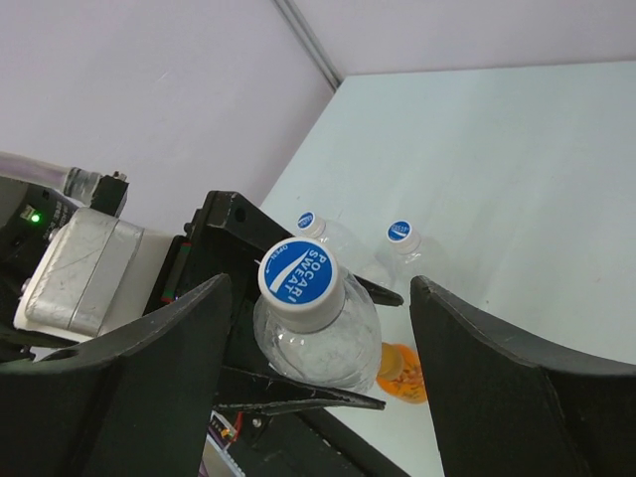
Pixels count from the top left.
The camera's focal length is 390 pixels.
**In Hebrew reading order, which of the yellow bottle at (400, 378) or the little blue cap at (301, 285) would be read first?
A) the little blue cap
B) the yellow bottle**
B

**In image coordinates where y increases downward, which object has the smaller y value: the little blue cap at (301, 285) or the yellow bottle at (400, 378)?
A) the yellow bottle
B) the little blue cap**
B

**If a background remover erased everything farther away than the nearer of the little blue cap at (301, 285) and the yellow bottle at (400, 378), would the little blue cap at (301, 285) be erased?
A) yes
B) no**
B

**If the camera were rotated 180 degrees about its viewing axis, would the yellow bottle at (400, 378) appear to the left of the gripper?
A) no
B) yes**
B

